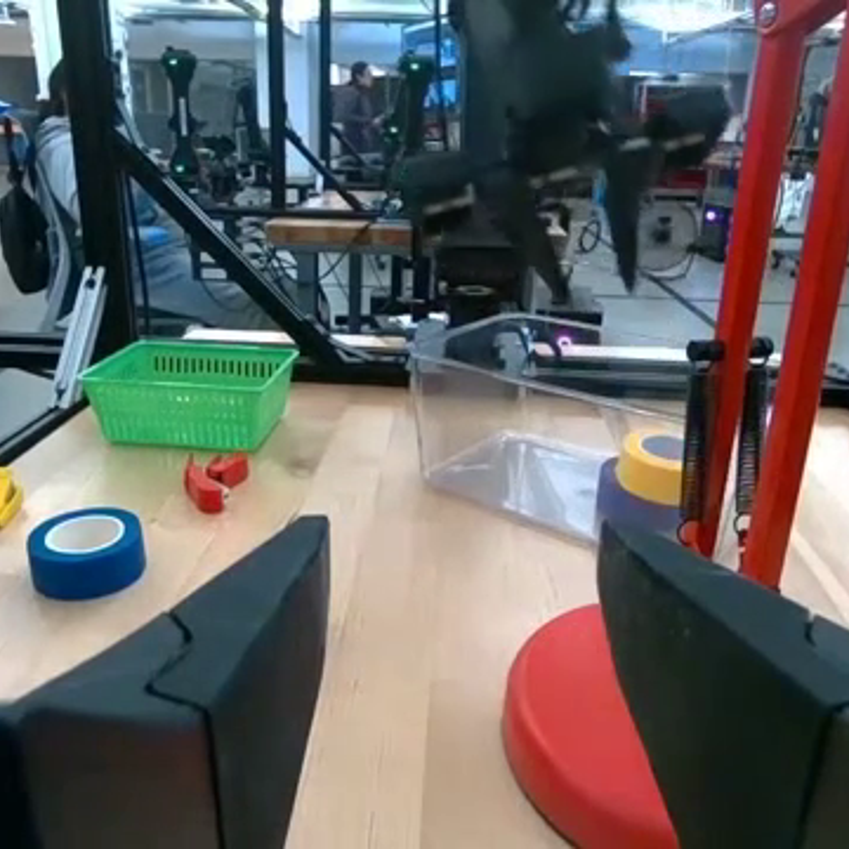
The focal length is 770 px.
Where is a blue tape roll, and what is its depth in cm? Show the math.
Location: (86, 553)
Edge pixels: (29, 563), (143, 544)
Size in pixels = √((143 - 29)² + (563 - 544)²) = 116 px
Real size ≈ 5.9 cm
Distance from the camera = focal length · real size / size in pixels = 770 · 5.9 / 116 = 39.2 cm
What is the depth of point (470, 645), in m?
0.378
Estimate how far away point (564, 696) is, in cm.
30.9
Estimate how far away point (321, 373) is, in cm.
76.6
